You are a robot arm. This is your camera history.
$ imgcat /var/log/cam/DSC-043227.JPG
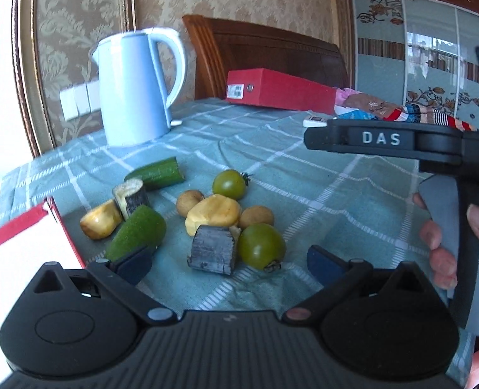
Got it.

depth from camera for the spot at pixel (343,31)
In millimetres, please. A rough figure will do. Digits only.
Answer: 1874
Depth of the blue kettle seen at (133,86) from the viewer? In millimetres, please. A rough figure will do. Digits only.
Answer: 389
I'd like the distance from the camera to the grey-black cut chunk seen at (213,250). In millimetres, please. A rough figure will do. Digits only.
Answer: 158
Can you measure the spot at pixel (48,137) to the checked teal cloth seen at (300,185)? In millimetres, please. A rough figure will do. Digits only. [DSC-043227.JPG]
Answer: 671
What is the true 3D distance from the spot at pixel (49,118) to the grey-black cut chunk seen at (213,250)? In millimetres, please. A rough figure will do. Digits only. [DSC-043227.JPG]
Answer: 662
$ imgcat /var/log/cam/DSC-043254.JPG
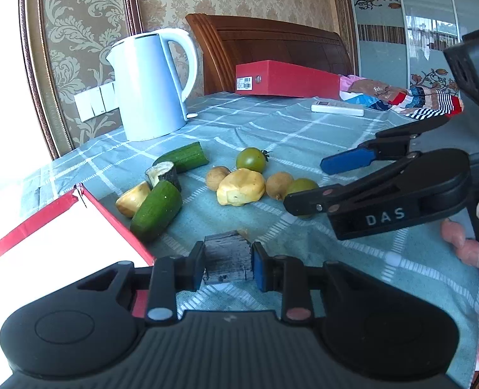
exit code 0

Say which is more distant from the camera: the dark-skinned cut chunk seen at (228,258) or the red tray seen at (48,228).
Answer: red tray
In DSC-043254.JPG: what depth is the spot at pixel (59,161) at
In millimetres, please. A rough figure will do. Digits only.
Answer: 472
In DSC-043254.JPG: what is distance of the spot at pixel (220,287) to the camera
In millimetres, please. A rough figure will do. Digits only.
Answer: 155
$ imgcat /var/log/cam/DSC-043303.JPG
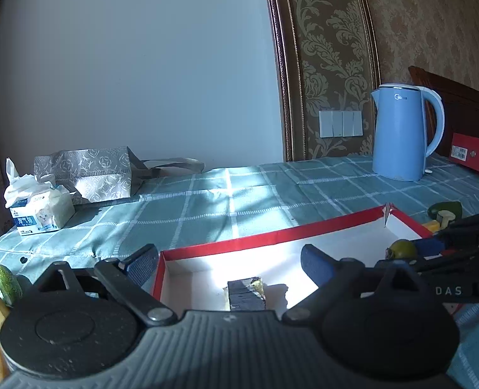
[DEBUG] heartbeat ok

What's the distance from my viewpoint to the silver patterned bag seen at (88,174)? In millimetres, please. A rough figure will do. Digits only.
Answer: 472
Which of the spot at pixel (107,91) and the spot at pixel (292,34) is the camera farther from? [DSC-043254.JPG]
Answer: spot at pixel (292,34)
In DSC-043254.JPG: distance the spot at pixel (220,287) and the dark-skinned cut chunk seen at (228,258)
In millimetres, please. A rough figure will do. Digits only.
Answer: 32
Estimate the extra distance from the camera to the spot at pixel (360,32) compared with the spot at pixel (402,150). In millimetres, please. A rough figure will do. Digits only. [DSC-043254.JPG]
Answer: 2129
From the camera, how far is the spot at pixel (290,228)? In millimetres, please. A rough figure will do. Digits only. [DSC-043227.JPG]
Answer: 213
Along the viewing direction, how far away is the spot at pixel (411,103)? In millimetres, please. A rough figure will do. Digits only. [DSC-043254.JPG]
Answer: 1174
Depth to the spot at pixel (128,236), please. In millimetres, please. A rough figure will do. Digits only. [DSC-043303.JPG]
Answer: 352
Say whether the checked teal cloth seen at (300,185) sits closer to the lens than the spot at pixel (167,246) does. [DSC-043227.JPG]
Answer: No
